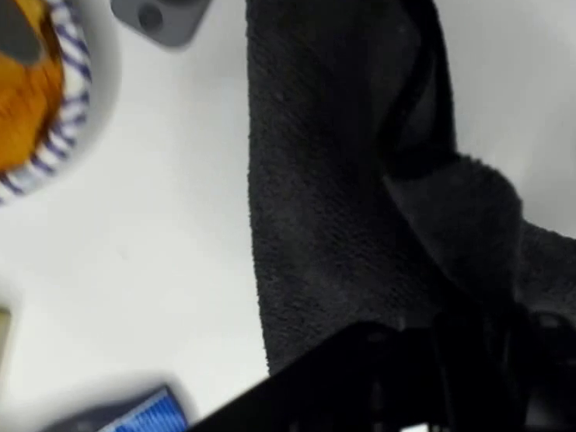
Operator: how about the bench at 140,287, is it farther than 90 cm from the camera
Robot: No.
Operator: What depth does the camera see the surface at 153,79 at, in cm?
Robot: 34.7
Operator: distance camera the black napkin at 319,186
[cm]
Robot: 17.3
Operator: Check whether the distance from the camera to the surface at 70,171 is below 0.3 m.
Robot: No.
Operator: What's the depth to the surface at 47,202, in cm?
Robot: 36.8
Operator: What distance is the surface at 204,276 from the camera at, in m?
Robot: 0.378
